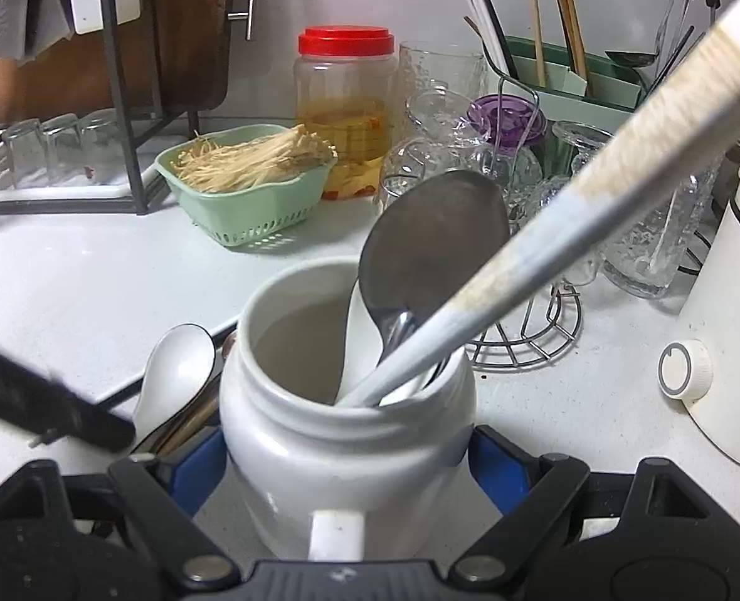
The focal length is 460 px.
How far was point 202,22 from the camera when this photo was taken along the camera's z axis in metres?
0.383

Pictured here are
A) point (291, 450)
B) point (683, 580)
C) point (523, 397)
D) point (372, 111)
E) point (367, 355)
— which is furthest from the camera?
point (372, 111)

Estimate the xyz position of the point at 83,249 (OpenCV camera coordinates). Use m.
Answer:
(-0.263, -0.050, 0.367)

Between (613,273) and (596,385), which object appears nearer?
(596,385)

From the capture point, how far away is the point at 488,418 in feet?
0.844

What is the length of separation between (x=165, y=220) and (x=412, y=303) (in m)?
0.364

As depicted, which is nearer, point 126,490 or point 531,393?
point 126,490

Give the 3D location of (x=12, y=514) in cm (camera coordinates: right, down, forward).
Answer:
(-6.3, 3.8, 5.8)

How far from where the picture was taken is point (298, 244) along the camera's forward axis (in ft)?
1.257

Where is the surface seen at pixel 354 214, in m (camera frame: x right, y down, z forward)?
(-0.014, -0.080, 0.429)

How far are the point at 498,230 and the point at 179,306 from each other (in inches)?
10.66

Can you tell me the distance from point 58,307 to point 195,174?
0.536ft

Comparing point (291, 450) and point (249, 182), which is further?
point (249, 182)

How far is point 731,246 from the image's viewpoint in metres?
0.222

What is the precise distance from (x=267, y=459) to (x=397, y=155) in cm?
26.6

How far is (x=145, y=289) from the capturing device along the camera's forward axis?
32.8 centimetres

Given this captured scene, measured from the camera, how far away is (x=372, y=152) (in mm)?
434

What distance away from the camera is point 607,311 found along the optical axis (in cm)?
34.2

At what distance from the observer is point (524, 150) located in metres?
0.290

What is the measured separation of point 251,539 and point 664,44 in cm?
56.1

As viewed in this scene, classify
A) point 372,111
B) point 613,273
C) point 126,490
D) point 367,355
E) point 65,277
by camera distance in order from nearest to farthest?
1. point 126,490
2. point 367,355
3. point 65,277
4. point 613,273
5. point 372,111

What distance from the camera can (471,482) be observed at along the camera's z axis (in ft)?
0.729

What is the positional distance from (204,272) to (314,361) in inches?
9.02
